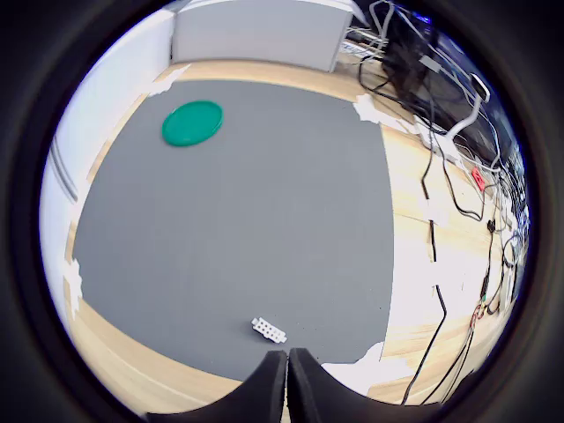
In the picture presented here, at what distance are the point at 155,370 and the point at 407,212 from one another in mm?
338

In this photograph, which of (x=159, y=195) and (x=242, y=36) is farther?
(x=242, y=36)

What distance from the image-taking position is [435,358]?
7.37 inches

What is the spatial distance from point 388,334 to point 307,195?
6.75 inches

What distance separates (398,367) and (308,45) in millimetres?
505

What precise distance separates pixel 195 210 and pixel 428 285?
0.27 meters

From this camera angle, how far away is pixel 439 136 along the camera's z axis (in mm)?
336

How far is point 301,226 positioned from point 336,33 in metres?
0.34

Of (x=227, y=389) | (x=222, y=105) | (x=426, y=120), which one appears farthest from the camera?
(x=426, y=120)

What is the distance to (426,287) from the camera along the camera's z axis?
0.23 metres

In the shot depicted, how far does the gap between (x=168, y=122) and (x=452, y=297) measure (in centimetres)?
44.8

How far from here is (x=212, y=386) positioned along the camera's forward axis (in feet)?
0.52

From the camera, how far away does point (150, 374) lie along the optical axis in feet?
0.48

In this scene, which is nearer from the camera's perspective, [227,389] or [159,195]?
[227,389]

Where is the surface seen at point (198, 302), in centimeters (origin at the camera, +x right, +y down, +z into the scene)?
(-7.5, 7.3, 19.4)

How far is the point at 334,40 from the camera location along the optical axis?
300 mm

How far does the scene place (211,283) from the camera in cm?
20.4

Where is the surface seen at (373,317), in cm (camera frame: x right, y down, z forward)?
(8.6, 9.6, 20.9)

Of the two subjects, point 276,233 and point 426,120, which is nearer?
point 276,233

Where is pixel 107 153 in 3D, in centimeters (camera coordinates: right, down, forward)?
(-25.9, -9.5, 24.5)

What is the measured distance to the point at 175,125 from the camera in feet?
0.89

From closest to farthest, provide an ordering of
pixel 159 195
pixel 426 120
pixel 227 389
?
1. pixel 227 389
2. pixel 159 195
3. pixel 426 120

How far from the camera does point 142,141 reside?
0.849ft
